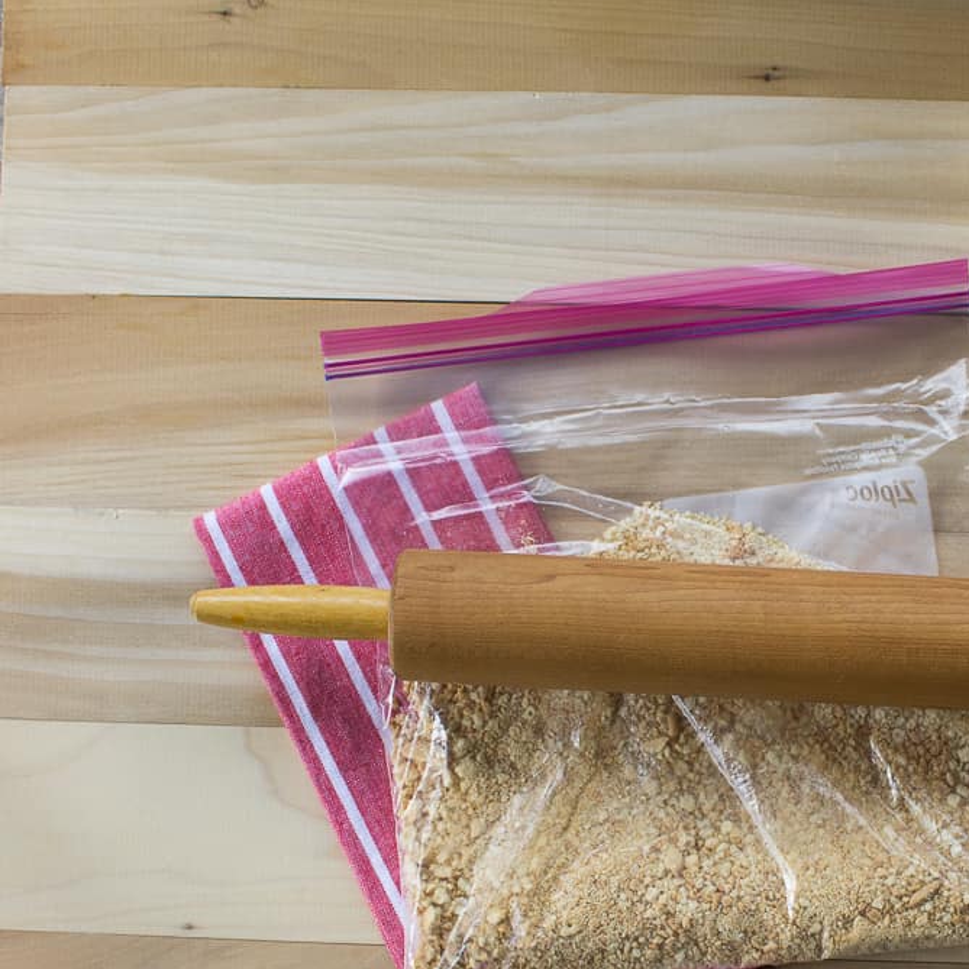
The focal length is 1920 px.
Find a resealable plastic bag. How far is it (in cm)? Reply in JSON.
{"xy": [694, 487], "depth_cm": 78.6}
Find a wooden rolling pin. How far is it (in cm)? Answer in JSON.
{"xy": [722, 630], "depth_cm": 71.2}
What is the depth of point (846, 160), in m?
0.795
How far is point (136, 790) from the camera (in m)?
0.785
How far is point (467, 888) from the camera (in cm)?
75.7
